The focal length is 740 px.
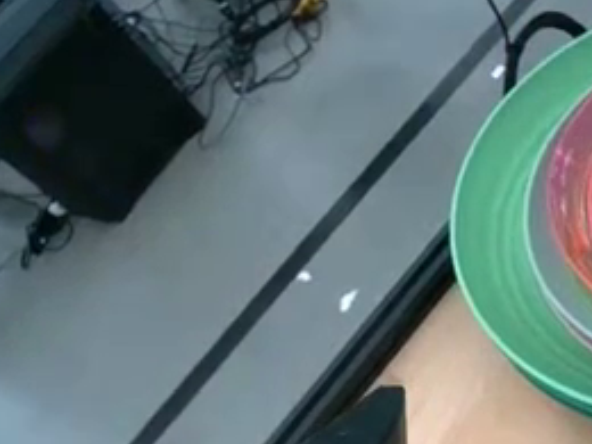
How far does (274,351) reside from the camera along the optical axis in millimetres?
1745

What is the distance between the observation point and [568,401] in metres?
0.30

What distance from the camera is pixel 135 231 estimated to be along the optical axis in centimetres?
240.9

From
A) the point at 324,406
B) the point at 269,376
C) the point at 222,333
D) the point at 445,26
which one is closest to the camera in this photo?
the point at 324,406

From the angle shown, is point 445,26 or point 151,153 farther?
point 151,153

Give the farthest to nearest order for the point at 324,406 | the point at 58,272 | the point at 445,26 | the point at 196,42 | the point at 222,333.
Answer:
the point at 196,42, the point at 58,272, the point at 445,26, the point at 222,333, the point at 324,406

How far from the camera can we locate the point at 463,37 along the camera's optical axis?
2.10 meters

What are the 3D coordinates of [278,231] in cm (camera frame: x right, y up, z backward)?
(-3.7, -2.8, -201.8)

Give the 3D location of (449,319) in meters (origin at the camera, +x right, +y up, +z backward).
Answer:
(0.091, -0.058, -0.427)

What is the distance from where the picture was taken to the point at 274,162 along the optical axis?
2.23 meters

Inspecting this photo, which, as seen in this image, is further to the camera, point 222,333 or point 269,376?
point 222,333

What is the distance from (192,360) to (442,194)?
29.26 inches

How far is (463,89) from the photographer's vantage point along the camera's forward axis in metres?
1.96

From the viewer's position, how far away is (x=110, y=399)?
1.98 meters

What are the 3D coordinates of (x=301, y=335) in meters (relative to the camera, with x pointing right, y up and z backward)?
(0.017, -0.265, -1.727)

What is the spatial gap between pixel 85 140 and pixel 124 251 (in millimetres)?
349

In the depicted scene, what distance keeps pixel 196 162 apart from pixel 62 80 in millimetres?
432

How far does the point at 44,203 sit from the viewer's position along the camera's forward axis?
9.004ft

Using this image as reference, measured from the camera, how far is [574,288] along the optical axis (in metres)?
0.32

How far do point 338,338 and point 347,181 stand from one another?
0.50m

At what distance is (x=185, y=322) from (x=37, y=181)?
0.73 meters

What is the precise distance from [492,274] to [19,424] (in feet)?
6.65

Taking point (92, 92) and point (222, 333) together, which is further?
point (92, 92)
